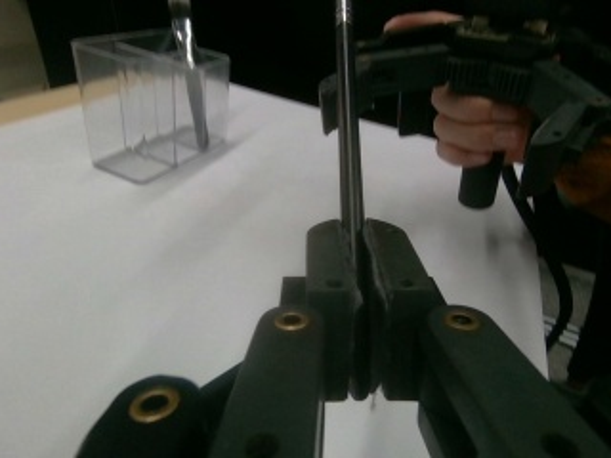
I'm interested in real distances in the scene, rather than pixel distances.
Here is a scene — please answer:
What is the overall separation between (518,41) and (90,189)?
0.309m

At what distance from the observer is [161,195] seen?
1.109 feet

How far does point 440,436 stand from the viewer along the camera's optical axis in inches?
2.69

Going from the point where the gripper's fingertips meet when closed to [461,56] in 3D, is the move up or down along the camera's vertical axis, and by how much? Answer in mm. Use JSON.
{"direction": "up", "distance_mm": 98}

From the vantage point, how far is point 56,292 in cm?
23.9

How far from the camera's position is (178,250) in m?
0.285

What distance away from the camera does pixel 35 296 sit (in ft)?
0.768

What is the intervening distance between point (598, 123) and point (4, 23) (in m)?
1.728

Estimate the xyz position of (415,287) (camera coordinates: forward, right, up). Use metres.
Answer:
(0.076, 0.020, -0.011)

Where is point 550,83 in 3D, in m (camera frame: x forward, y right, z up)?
(0.179, 0.108, 0.064)

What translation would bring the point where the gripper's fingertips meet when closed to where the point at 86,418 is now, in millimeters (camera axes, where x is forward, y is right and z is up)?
(69, -108, -76)

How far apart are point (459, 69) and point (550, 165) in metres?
0.095

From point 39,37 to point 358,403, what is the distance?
1385 millimetres

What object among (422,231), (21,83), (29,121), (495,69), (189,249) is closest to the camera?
(495,69)

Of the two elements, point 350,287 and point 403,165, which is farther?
point 403,165

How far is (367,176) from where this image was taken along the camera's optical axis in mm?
421

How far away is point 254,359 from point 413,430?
0.561 feet

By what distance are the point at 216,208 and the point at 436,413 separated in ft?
0.932

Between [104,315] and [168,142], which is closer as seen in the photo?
[104,315]

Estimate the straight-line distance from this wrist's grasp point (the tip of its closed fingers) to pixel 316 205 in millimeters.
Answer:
250

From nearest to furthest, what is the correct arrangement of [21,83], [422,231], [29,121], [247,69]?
1. [422,231]
2. [29,121]
3. [247,69]
4. [21,83]

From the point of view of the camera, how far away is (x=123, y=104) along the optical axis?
0.320 meters

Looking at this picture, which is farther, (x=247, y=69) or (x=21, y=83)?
(x=21, y=83)

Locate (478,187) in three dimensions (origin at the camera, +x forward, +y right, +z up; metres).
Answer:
(0.266, 0.112, 0.027)

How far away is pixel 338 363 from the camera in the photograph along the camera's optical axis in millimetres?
78

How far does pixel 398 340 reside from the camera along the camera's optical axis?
0.250ft

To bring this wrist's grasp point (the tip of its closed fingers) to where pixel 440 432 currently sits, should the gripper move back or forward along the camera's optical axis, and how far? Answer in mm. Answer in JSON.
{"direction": "back", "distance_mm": 45}
